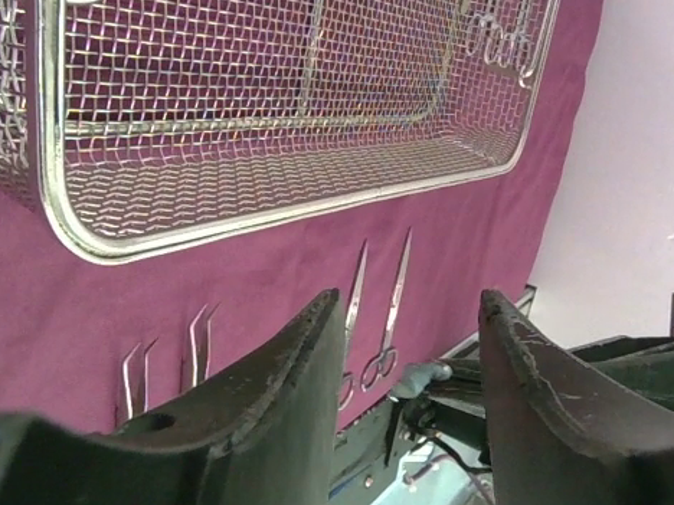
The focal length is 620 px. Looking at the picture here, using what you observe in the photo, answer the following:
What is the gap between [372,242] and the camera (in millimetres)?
428

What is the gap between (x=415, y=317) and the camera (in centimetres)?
53.9

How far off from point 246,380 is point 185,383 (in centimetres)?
23.5

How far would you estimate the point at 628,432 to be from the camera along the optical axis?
63 millimetres

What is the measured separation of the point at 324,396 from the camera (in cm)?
11.3

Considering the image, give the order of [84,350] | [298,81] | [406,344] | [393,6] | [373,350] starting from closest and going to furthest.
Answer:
[84,350]
[298,81]
[393,6]
[373,350]
[406,344]

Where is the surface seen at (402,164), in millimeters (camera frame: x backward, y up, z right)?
(-352, 51, 38)

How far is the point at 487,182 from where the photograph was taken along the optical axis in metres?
0.579

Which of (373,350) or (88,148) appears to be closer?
(88,148)

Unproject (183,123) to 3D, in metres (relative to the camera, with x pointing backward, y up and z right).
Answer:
(-0.260, 0.053, -0.061)

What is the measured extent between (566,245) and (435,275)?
38.8 centimetres

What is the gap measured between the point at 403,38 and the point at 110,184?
22.1cm

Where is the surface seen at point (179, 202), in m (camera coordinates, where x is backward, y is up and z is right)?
(-0.217, 0.017, -0.052)

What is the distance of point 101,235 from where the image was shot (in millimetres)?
169

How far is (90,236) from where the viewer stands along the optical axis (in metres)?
0.161

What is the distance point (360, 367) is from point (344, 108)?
0.709ft

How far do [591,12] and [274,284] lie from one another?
558 mm

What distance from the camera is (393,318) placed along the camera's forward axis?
1.631 ft

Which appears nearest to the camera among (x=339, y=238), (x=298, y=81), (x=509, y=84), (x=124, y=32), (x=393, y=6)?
(x=124, y=32)

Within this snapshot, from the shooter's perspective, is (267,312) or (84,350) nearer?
(84,350)

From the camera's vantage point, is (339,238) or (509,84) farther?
(509,84)

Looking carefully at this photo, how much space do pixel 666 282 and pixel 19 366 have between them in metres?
0.777

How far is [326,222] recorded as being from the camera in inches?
14.70
